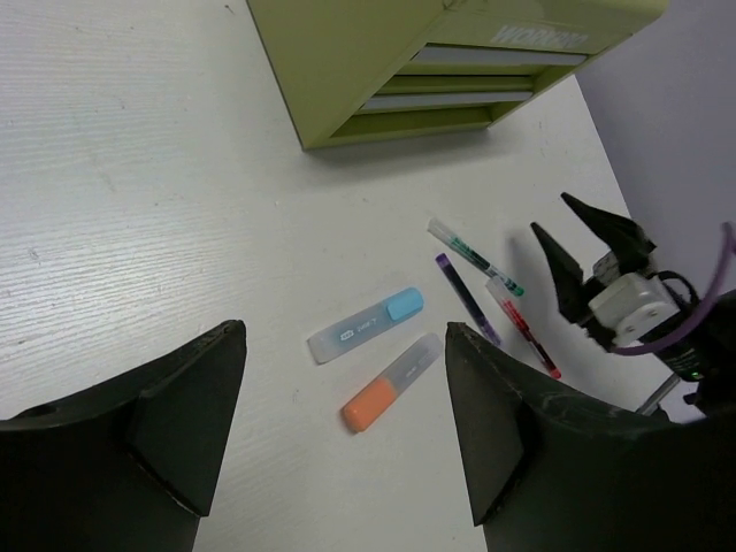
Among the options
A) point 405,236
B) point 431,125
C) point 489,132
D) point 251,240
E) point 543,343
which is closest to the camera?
point 251,240

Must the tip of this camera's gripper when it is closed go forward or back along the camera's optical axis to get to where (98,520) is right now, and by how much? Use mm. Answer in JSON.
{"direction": "back", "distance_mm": 79}

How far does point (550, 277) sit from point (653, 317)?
190 mm

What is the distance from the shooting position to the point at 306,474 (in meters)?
0.325

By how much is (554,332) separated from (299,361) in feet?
1.095

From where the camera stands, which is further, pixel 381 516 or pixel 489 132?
pixel 489 132

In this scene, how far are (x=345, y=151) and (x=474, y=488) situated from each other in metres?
0.354

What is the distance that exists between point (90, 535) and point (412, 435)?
33.9 cm

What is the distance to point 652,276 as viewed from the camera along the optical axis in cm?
38.6

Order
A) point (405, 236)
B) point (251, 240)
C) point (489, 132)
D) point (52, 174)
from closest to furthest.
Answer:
point (52, 174), point (251, 240), point (405, 236), point (489, 132)

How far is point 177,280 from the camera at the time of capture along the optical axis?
0.307 metres

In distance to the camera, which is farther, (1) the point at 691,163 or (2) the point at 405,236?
(1) the point at 691,163

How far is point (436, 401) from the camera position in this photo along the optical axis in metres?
0.407

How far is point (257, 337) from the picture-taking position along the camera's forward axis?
32.9 cm

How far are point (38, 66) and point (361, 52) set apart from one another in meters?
0.211

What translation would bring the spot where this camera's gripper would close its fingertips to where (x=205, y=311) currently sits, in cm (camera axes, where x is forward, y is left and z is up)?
(16.4, 10.2, -0.5)

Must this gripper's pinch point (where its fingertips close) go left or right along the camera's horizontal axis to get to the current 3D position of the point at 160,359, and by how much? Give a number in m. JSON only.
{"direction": "left", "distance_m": 0.042}

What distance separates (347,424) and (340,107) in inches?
9.57

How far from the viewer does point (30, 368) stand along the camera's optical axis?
25.1 cm

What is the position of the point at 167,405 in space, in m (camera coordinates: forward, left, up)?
(0.091, 0.039, -0.025)

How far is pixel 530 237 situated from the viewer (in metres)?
0.550

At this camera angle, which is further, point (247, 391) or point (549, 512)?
point (247, 391)

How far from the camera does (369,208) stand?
418mm

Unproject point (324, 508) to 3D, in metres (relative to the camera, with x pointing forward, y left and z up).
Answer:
(0.327, 0.025, -0.166)

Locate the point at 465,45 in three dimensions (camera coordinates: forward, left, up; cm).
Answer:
(30.8, -7.3, 16.2)

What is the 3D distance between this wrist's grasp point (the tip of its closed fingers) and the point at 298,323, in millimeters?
206

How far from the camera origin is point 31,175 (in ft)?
0.897
